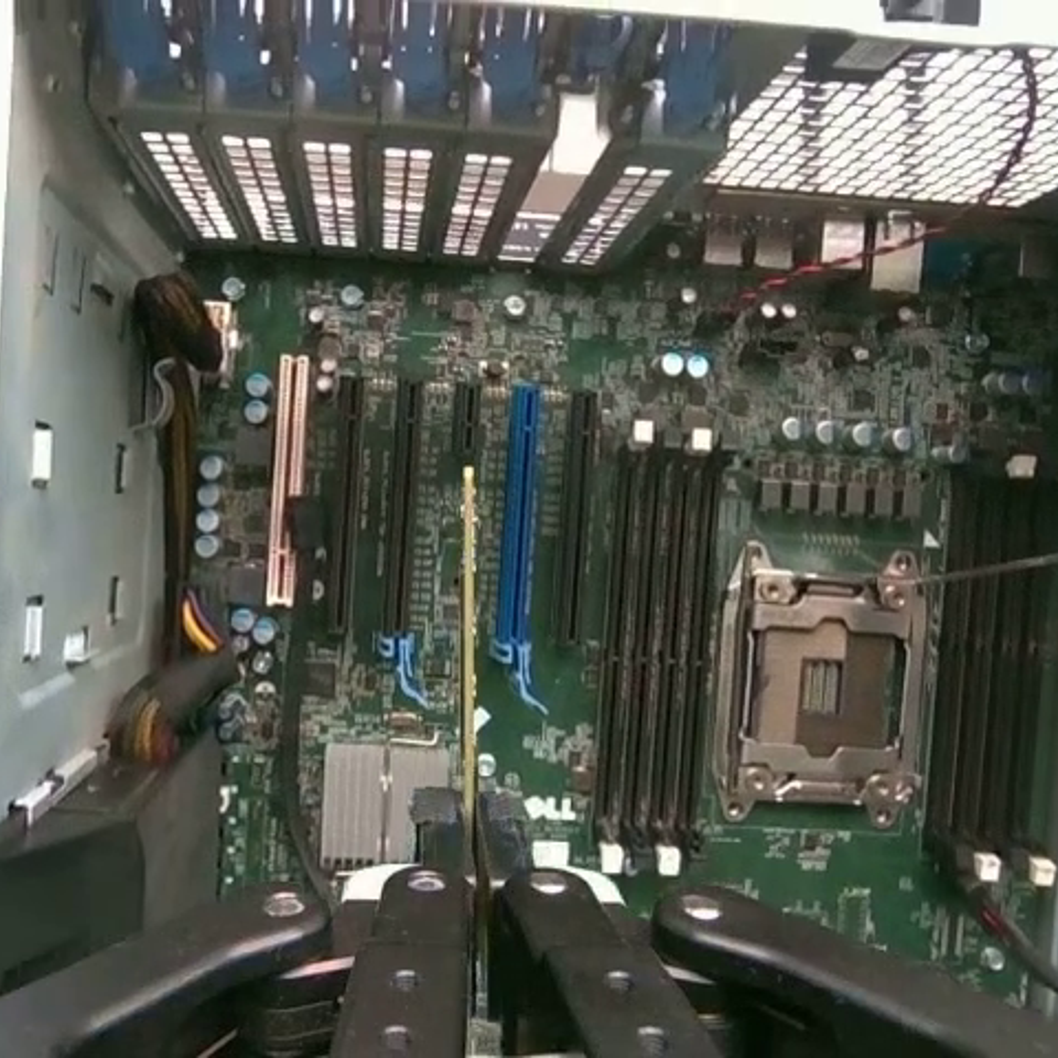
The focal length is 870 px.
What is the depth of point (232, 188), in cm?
24.6
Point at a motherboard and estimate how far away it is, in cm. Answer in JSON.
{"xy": [732, 479], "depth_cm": 31.3}
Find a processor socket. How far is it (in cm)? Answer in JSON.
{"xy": [821, 649], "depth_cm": 31.2}
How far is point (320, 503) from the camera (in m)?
0.293
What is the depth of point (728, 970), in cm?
9.3
